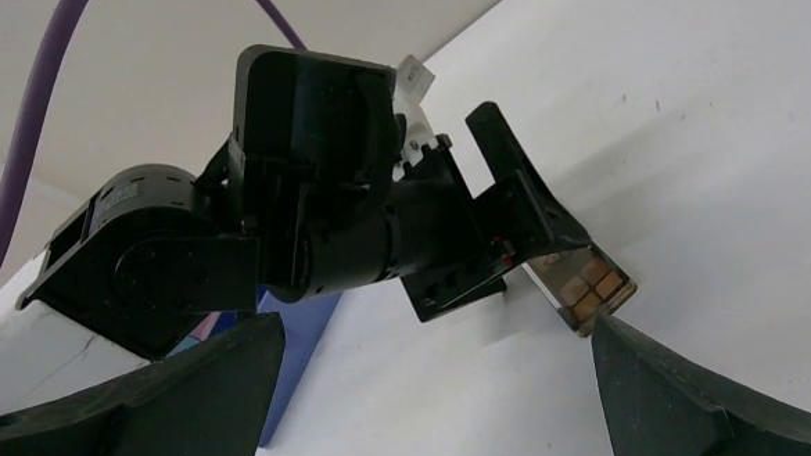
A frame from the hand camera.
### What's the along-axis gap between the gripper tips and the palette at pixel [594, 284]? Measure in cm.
14.6 cm

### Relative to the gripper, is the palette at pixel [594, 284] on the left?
no

